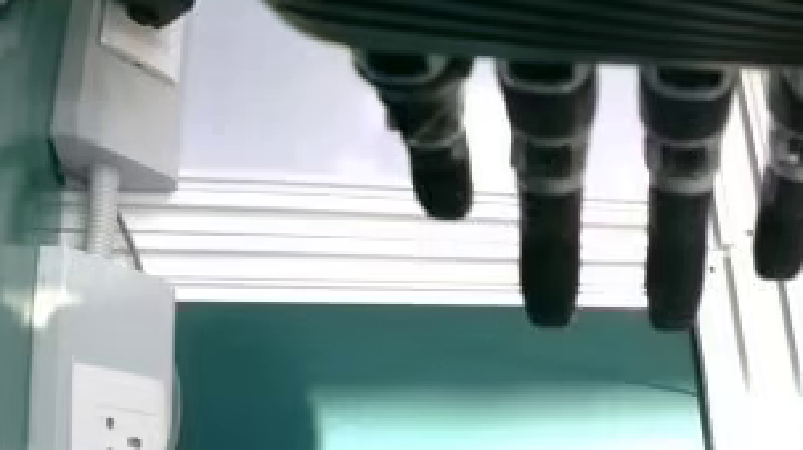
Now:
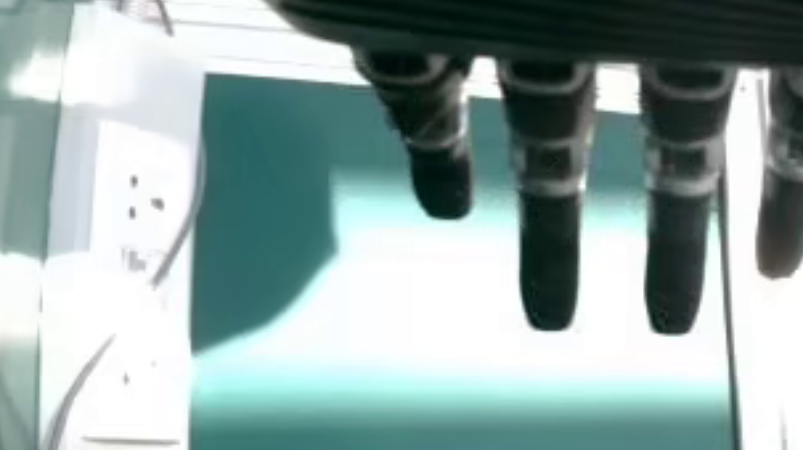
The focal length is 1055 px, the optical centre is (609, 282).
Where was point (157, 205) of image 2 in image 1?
[134, 444]
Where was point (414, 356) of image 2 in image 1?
out of view
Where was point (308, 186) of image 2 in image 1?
[288, 408]
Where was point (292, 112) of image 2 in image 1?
[264, 335]
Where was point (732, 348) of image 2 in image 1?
out of view
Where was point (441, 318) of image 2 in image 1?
out of view
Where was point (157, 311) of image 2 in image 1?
out of view
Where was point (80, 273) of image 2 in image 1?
out of view
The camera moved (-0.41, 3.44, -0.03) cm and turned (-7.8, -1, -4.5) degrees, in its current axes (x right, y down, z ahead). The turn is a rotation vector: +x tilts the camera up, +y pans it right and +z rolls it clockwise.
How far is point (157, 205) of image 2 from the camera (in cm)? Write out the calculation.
Same point in image 1: (134, 444)
Lens distortion: too large to triangulate
Estimated depth ≈ 50.7 cm
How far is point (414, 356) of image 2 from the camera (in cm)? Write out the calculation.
Same point in image 1: out of view, so can't triangulate
Estimated depth ≈ 61.4 cm
